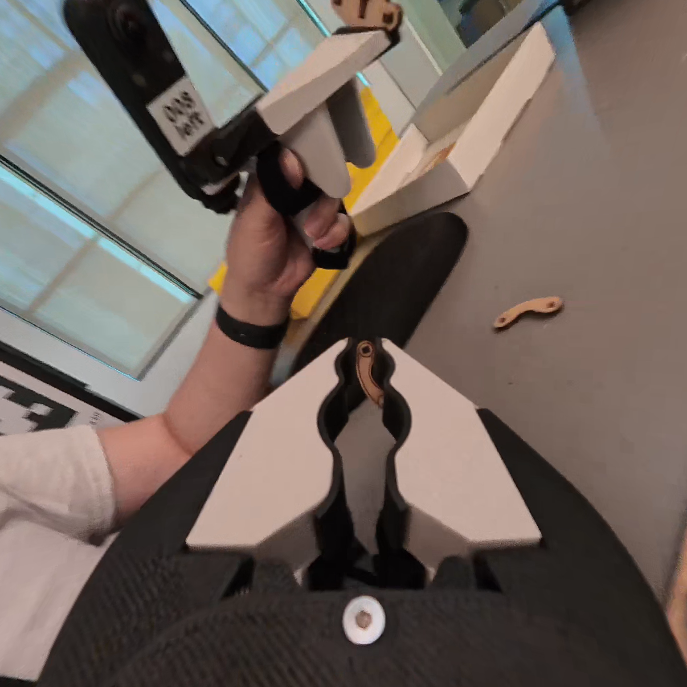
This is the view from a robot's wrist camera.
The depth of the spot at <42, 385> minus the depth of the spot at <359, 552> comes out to 20 inches.
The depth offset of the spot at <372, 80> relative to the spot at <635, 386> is 119 inches.
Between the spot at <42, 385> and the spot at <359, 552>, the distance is 29 inches.
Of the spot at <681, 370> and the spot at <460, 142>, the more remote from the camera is the spot at <460, 142>.
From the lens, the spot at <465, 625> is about 2 inches away.
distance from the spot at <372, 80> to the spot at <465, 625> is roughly 150 inches
